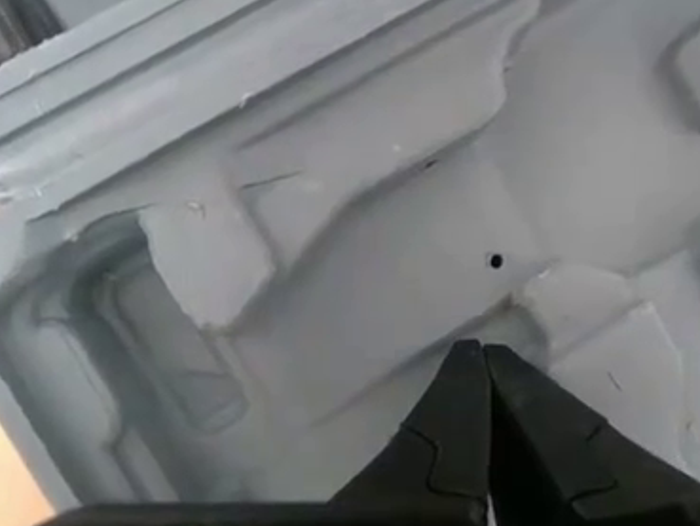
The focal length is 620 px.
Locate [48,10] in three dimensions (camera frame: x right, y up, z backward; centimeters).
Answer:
(-5.0, 4.3, -11.1)

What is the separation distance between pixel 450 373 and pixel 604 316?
35 millimetres

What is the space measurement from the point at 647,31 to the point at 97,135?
0.099m

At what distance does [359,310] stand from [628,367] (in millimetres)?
51

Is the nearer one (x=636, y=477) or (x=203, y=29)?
(x=636, y=477)

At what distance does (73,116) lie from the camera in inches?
3.86

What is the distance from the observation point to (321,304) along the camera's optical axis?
0.111 m

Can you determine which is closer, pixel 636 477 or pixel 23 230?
pixel 636 477

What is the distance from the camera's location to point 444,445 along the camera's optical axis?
0.068 metres

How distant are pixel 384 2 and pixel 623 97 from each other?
1.96 inches

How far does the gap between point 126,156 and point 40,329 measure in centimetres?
3.1

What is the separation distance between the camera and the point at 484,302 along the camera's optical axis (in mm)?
112

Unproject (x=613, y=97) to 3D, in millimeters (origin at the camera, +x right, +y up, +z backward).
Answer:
(51, 32, -113)

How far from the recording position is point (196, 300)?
0.101 m

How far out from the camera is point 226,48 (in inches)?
3.88

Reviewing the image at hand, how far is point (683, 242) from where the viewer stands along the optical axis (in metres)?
0.113

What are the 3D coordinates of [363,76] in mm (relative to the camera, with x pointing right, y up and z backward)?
(2, 30, -101)

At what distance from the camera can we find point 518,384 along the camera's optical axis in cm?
8.6

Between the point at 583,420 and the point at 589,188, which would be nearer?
the point at 583,420

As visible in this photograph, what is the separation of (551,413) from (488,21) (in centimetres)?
6.6

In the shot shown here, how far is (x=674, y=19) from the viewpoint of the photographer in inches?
4.39
